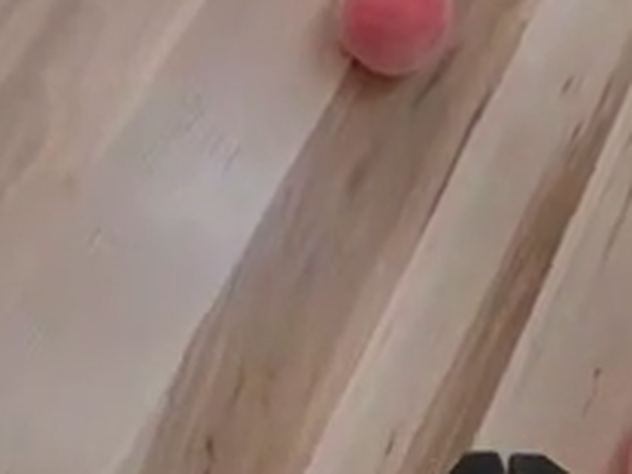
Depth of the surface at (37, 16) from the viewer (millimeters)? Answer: Depth: 265 mm.
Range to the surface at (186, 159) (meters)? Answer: 0.272 m, roughly.
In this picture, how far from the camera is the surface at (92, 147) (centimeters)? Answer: Depth: 26.3 cm.
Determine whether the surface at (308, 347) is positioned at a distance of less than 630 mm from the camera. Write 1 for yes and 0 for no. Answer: 1
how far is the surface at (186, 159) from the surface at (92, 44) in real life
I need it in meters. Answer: My estimate is 0.037 m.
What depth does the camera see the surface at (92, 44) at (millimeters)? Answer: Its depth is about 269 mm.
